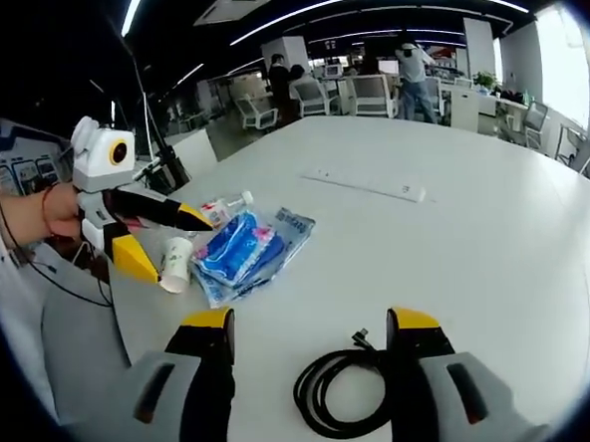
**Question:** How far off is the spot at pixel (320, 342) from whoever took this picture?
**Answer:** 8.5 in.

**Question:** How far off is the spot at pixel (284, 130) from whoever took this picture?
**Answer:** 38.0 in.

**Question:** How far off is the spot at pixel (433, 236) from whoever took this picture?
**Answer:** 11.4 in.

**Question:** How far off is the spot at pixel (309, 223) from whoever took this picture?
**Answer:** 13.7 in.

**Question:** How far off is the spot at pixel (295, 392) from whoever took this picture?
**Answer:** 6.4 in.

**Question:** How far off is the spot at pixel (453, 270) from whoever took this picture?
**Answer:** 9.1 in.

